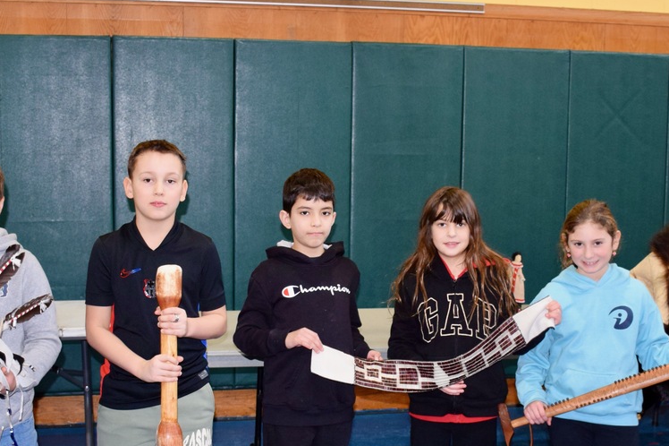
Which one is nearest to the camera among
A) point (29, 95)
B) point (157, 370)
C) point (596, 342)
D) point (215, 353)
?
point (157, 370)

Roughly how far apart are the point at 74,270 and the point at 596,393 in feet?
11.8

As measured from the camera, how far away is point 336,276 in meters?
3.08

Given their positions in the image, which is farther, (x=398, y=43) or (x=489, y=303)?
(x=398, y=43)

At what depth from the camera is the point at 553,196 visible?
6047mm

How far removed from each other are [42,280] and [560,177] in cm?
404

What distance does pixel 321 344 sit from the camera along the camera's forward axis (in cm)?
292

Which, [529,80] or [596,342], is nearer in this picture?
[596,342]

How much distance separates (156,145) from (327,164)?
3.01 m

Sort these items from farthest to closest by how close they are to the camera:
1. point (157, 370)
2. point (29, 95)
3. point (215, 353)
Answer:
point (29, 95)
point (215, 353)
point (157, 370)

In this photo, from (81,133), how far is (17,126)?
0.36m

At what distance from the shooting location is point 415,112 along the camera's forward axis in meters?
5.86

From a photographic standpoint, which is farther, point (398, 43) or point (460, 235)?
point (398, 43)

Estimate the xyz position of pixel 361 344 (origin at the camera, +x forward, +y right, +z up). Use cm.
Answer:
(313, 9, -42)

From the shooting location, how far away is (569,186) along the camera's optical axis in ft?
19.9

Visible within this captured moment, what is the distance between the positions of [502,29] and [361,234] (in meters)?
1.72

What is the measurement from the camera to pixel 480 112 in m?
5.94

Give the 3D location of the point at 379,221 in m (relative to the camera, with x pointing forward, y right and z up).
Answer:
(5.83, 0.29, 0.01)

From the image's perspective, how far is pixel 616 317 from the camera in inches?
118

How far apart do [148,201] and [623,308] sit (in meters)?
1.57

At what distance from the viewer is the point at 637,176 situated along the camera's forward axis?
615 cm

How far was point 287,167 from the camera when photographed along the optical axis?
572cm

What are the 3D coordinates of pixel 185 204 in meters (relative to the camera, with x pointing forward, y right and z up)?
(5.61, -0.90, 0.11)
